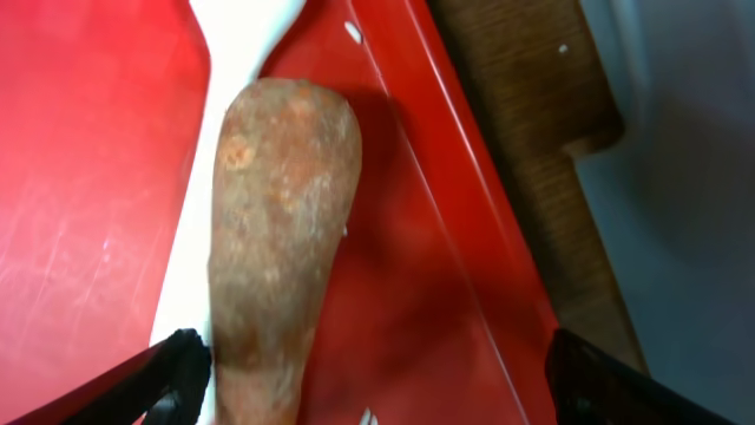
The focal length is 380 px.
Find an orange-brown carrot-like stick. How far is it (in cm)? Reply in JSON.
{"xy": [277, 236], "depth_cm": 8.4}
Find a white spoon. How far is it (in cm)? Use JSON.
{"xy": [242, 36], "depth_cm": 10.2}
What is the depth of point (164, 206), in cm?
10.8
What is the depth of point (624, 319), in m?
0.121
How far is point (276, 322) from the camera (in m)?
0.086
